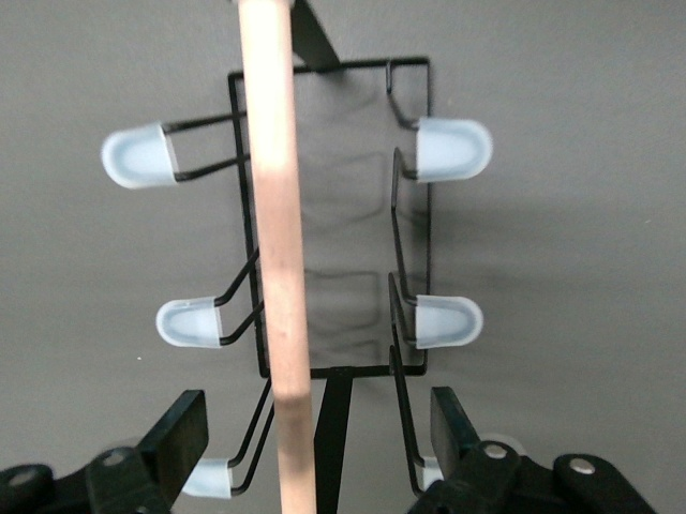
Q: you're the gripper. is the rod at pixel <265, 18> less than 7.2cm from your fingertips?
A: No
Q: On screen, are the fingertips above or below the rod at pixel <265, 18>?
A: Below
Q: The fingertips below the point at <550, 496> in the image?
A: No
